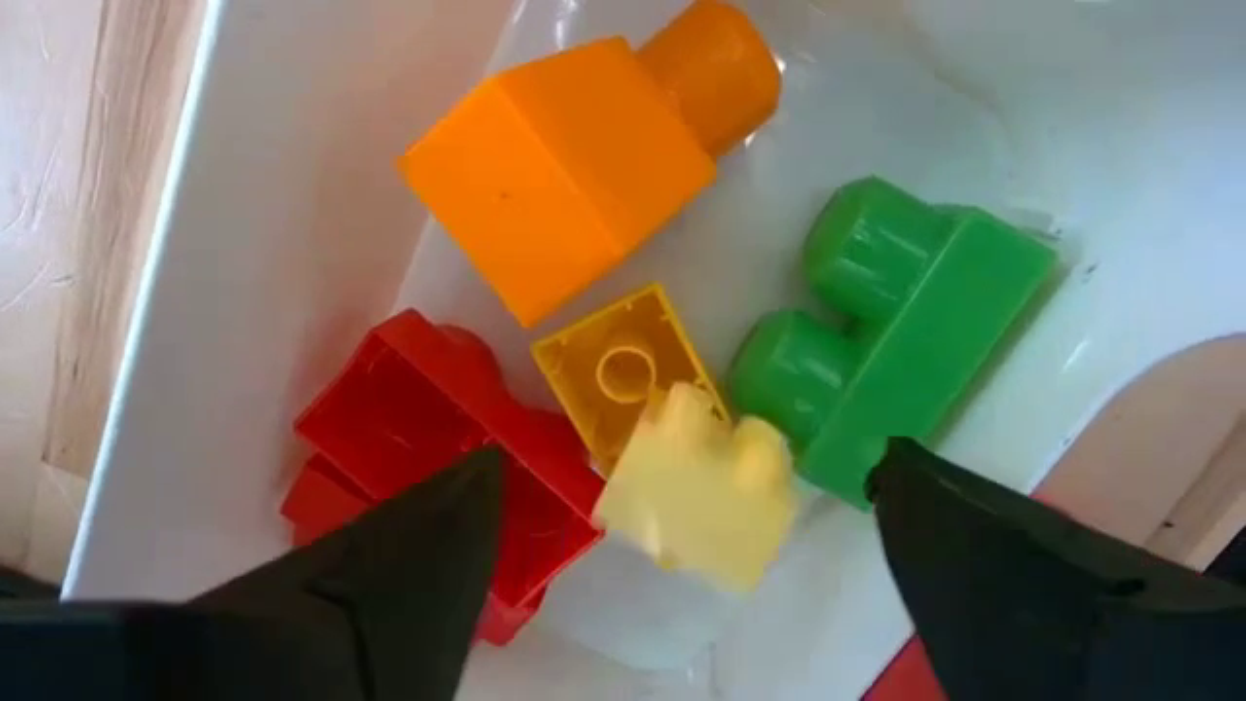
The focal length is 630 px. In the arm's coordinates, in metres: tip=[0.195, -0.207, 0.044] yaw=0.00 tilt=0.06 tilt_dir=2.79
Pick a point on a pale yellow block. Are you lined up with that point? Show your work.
Pale yellow block: at (696, 485)
Spot straight below the gripper: (686, 465)
Offset right in the picture ~ 0.001 m
Offset up in the picture ~ -0.002 m
Picture right, in the arm's axes = (cos(yaw), sin(yaw)) = (cos(0.00), sin(0.00)) = (1.000, 0.000)
Picture up, in the arm's axes = (-sin(yaw), cos(yaw)) = (0.000, 1.000)
Move = offset right * picture right + offset up * picture up = 0.001 * (1.000, 0.000) + (-0.002) * (0.000, 1.000) = (0.001, -0.002) m
Goal = tip + move = (0.195, -0.207) + (0.001, -0.002) = (0.196, -0.209) m
Length of the move = sqrt(0.001**2 + (-0.002)**2) = 0.002 m
Lined up (within 0.02 m)? 0.002 < 0.02, so yes
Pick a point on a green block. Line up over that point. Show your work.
Green block: at (896, 333)
Spot straight below the gripper: (686, 465)
Offset right in the picture ~ 0.041 m
Offset up in the picture ~ 0.017 m
Picture right, in the arm's axes = (cos(yaw), sin(yaw)) = (cos(0.00), sin(0.00)) = (1.000, 0.000)
Picture up, in the arm's axes = (-sin(yaw), cos(yaw)) = (0.000, 1.000)
Move = offset right * picture right + offset up * picture up = 0.041 * (1.000, 0.000) + 0.017 * (0.000, 1.000) = (0.041, 0.017) m
Goal = tip + move = (0.195, -0.207) + (0.041, 0.017) = (0.236, -0.190) m
Length of the move = sqrt(0.041**2 + 0.017**2) = 0.044 m
Lined up to begin with (within 0.02 m)? 0.044 >= 0.02, so no
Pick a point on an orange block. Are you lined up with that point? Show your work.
Orange block: at (575, 158)
Spot straight below the gripper: (686, 465)
Offset right in the picture ~ -0.017 m
Offset up in the picture ~ 0.051 m
Picture right, in the arm's axes = (cos(yaw), sin(yaw)) = (cos(0.00), sin(0.00)) = (1.000, 0.000)
Picture up, in the arm's axes = (-sin(yaw), cos(yaw)) = (0.000, 1.000)
Move = offset right * picture right + offset up * picture up = -0.017 * (1.000, 0.000) + 0.051 * (0.000, 1.000) = (-0.017, 0.051) m
Goal = tip + move = (0.195, -0.207) + (-0.017, 0.051) = (0.178, -0.156) m
Length of the move = sqrt((-0.017)**2 + 0.051**2) = 0.054 m
Lined up (within 0.02 m)? 0.054 >= 0.02, so no
